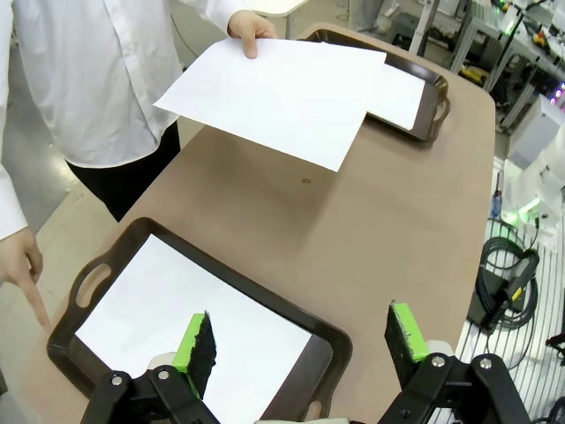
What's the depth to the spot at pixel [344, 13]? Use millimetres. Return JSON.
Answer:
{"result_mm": 2464}
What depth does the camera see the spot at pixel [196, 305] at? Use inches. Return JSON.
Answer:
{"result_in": 17.4}
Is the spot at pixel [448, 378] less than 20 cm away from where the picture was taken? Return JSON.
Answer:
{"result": true}
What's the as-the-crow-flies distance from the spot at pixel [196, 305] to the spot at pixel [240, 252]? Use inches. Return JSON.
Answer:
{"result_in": 4.3}
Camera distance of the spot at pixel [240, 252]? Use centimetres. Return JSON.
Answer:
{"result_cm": 49.5}
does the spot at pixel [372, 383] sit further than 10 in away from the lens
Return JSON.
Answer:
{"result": true}
